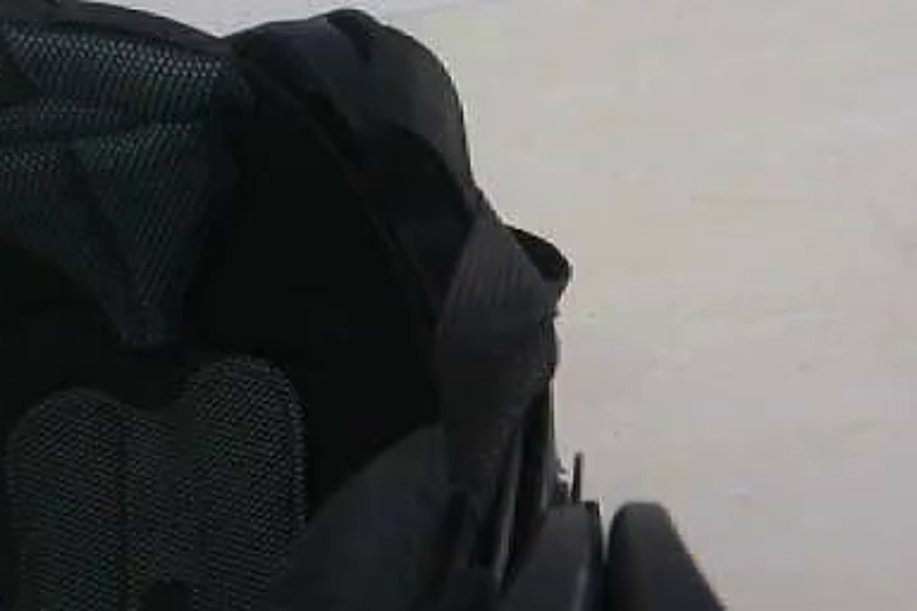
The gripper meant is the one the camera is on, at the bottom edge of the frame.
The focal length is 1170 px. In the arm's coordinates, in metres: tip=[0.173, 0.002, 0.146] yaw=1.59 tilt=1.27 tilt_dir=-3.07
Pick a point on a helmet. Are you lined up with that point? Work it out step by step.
Helmet: at (139, 471)
Where the gripper would land if lowered straight down: below the picture
Offset right in the picture: about -0.140 m
Offset up in the picture: about 0.137 m
Picture right, in the arm's axes = (cos(yaw), sin(yaw)) = (cos(1.59), sin(1.59)) = (-0.019, 1.000)
Picture up, in the arm's axes = (-sin(yaw), cos(yaw)) = (-1.000, -0.019)
Move = offset right * picture right + offset up * picture up = -0.140 * (-0.019, 1.000) + 0.137 * (-1.000, -0.019) = (-0.134, -0.143) m
New position = tip + move = (0.173, 0.002) + (-0.134, -0.143) = (0.039, -0.141) m
Length of the move = sqrt((-0.134)^2 + (-0.143)^2) = 0.196 m
Lined up (within 0.02 m)? 0.196 >= 0.02, so no
